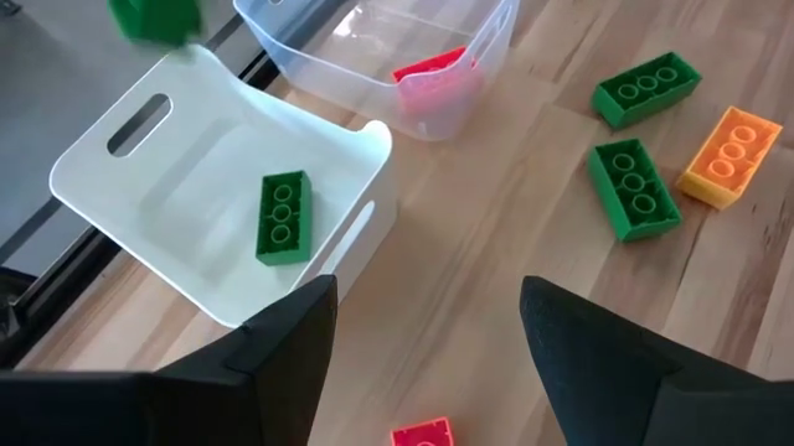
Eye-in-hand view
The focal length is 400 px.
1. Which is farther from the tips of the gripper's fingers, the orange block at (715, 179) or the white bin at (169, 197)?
The white bin
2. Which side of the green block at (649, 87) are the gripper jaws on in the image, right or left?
Left
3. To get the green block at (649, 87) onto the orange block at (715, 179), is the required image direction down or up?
Down
